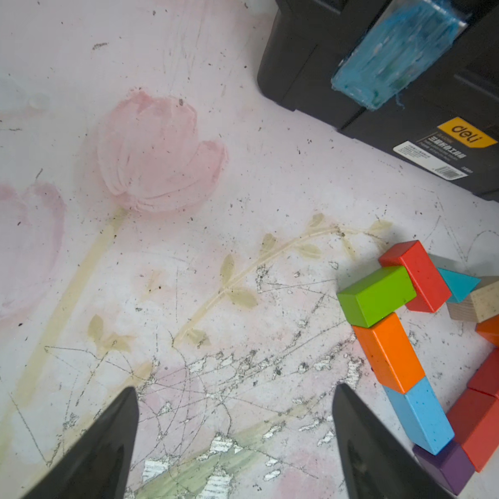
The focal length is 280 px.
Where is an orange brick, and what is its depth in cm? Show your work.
Pixel: (384, 342)
Edge pixels: (376, 324), (408, 390)
Size in pixels = sqrt((408 - 376)^2 + (390 - 324)^2) = 73 px
Actual size ≈ 6.1 cm
Depth = focal length * actual size / size in pixels = 280 * 6.1 / 73 = 23.4 cm
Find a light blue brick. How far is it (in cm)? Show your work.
Pixel: (418, 408)
Edge pixels: (408, 390), (439, 451)
Size in pixels = sqrt((439 - 408)^2 + (451 - 390)^2) = 68 px
Actual size ≈ 5.6 cm
Depth = focal length * actual size / size in pixels = 280 * 5.6 / 68 = 23.1 cm
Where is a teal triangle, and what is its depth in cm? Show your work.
Pixel: (462, 283)
Edge pixels: (452, 302), (459, 273)
Size in pixels = sqrt((459 - 452)^2 + (302 - 273)^2) = 30 px
Actual size ≈ 2.8 cm
Depth = focal length * actual size / size in pixels = 280 * 2.8 / 30 = 26.1 cm
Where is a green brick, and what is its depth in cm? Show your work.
Pixel: (373, 297)
Edge pixels: (344, 315), (409, 278)
Size in pixels = sqrt((409 - 344)^2 + (315 - 278)^2) = 75 px
Actual size ≈ 6.7 cm
Depth = focal length * actual size / size in pixels = 280 * 6.7 / 75 = 25.0 cm
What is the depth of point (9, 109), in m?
0.226
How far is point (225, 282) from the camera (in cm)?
24.8
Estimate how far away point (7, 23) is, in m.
0.233
